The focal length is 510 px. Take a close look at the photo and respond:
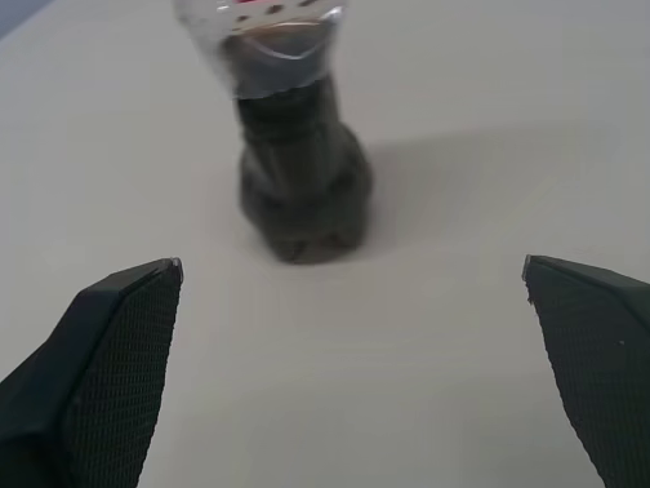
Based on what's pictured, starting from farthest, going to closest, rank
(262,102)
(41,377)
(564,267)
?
(262,102), (564,267), (41,377)

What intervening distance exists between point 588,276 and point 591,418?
22 millimetres

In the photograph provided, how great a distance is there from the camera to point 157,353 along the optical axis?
8.7 centimetres

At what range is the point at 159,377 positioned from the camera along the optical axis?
87mm

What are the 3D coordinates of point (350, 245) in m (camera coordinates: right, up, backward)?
(0.010, -0.001, -0.208)

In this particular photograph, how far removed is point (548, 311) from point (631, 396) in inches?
1.00

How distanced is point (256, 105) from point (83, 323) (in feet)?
0.350

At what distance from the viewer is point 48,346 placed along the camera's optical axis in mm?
66

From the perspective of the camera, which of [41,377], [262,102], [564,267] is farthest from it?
[262,102]

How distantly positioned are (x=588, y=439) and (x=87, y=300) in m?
0.080

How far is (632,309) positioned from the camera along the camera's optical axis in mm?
72

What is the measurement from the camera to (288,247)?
203 millimetres

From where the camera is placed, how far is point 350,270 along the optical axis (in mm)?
198

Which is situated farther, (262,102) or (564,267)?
(262,102)

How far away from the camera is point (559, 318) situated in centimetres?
9.1

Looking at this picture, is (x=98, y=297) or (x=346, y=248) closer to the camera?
(x=98, y=297)

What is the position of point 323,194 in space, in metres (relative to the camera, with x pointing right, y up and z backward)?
(0.000, 0.018, -0.188)

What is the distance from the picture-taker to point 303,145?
172 mm

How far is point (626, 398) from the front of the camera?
7.2 cm

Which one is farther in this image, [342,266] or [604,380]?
[342,266]

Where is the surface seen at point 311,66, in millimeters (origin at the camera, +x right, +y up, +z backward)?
(-4, 55, -156)
